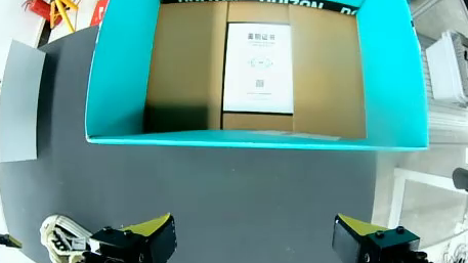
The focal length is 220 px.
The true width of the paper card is 11.5 centimetres.
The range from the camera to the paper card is 35.0 centimetres.
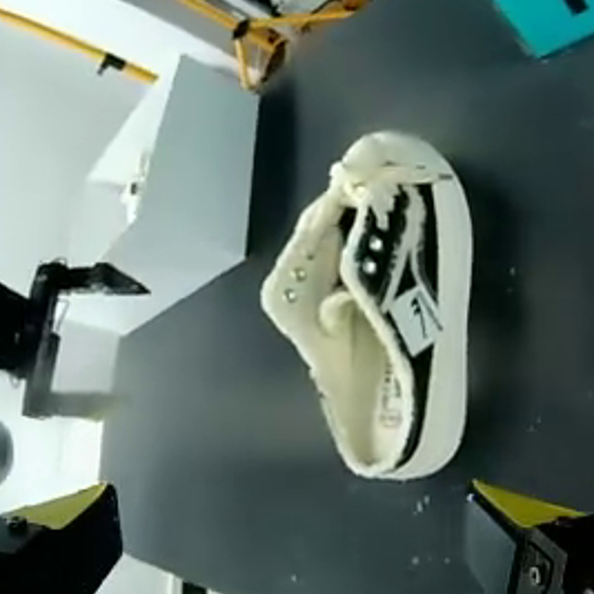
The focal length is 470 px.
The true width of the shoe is 13.8 centimetres.
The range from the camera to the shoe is 26.1 centimetres.
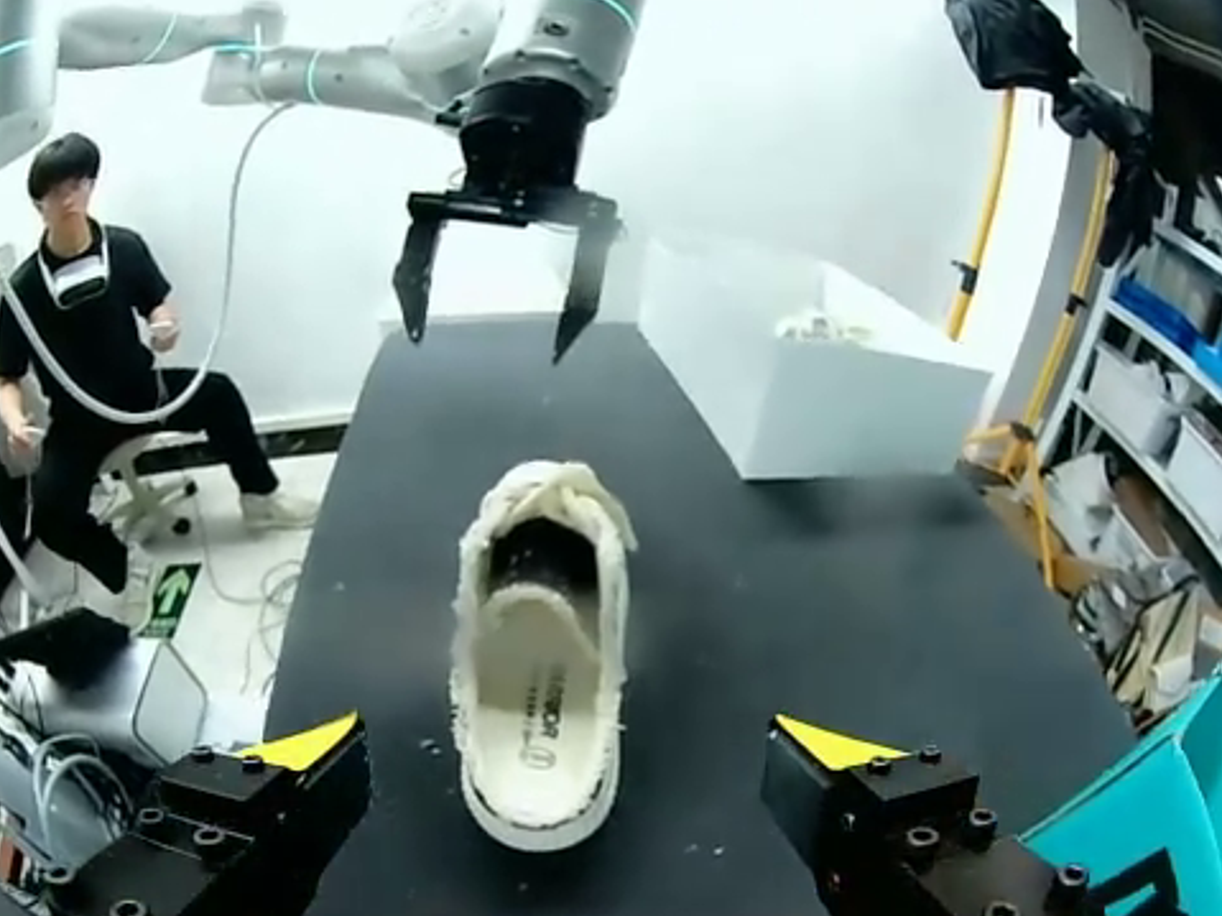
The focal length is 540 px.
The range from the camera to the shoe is 27.2 centimetres.
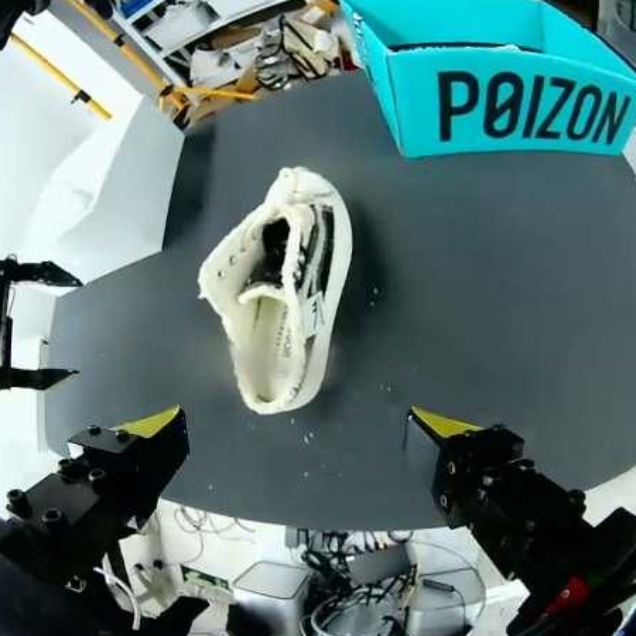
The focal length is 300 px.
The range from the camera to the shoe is 24.3 centimetres.
